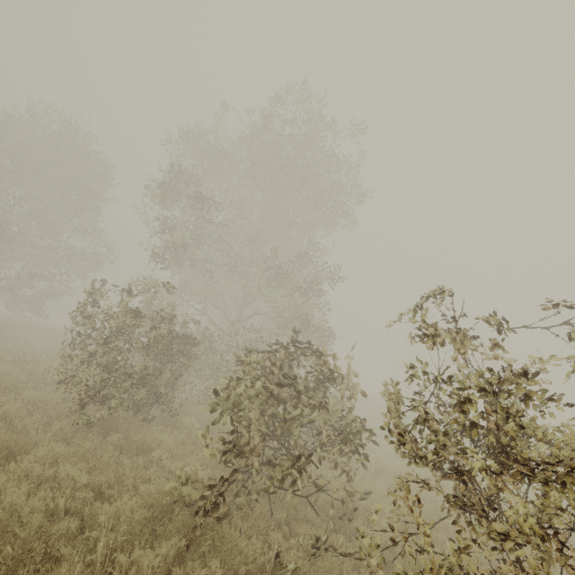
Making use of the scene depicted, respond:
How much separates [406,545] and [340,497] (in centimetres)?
500

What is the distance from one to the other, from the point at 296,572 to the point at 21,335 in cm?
2347

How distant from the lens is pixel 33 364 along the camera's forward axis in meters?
10.9

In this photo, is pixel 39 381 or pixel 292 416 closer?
pixel 292 416

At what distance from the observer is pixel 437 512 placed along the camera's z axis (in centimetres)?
742

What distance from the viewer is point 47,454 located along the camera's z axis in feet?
17.2

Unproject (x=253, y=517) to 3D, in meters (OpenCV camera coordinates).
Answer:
(-0.59, 3.99, 5.00)

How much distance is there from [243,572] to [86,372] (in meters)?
5.76

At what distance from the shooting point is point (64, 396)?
952 cm

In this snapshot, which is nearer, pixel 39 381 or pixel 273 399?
pixel 273 399

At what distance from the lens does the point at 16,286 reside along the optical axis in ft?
65.9

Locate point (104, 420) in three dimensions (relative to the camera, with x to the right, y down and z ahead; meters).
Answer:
(-4.93, 3.60, 7.75)

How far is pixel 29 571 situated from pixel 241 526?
293 centimetres

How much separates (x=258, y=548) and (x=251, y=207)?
16.9 metres

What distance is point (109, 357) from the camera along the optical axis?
302 inches

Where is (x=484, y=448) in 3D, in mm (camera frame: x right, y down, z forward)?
(1656, 1354, 2414)

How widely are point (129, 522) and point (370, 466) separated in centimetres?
857

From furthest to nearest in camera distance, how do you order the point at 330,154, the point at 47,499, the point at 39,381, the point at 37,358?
the point at 330,154, the point at 37,358, the point at 39,381, the point at 47,499

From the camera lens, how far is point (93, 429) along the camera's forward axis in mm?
7230

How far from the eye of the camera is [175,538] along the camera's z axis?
3.92 metres

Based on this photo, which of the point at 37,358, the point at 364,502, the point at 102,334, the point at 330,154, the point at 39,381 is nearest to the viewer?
the point at 364,502

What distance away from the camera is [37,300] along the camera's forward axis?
2241 centimetres

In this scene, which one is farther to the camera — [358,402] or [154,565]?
[358,402]
